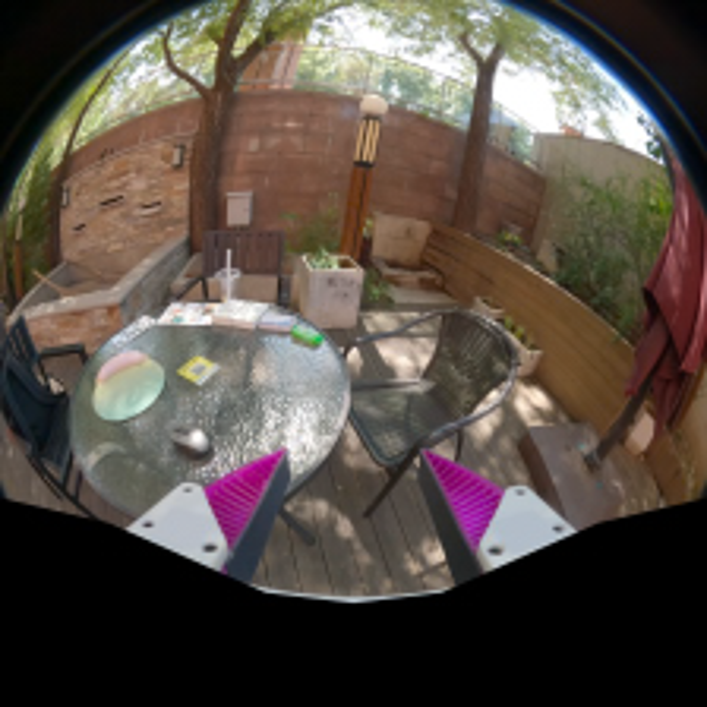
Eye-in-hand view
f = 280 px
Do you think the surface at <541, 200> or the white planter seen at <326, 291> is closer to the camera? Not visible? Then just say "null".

the white planter seen at <326, 291>

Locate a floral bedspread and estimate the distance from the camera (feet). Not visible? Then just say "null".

null

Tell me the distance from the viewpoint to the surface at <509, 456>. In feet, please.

about 4.7 feet

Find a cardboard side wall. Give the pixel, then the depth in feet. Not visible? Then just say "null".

null

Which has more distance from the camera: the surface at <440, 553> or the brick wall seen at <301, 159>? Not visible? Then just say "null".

the brick wall seen at <301, 159>

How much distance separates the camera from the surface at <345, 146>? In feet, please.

about 9.3 feet

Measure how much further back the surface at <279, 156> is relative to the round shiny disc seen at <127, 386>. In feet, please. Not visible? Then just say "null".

about 7.3 feet

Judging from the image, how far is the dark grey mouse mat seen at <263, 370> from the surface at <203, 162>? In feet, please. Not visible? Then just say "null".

null

